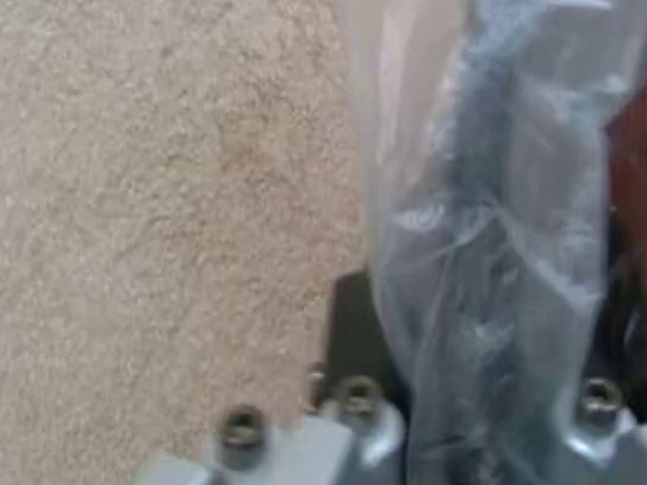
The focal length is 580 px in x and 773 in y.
Question: Say the depth of point <149, 185>. Answer in cm.
Answer: 33.0

Question: What's the straight distance from point <137, 368> over to point <101, 190>? Answer in cm.
Answer: 7.5

Question: Checking: how far is point <194, 151> from point <225, 87>? Answer in cm.
Answer: 3.3

Question: How far away does point <206, 130> sit from the point where this was shot? Answer in cm.
Answer: 33.7

Question: How far off is point <194, 151> from whoever took this picture? Answer in cm.
Answer: 33.5

Question: Check whether the distance from the camera to point <137, 368> is below 22 centimetres. True or false?
Answer: False.

Question: Guess how far point <225, 87> is from the lens. Answer in cm.
Answer: 34.2

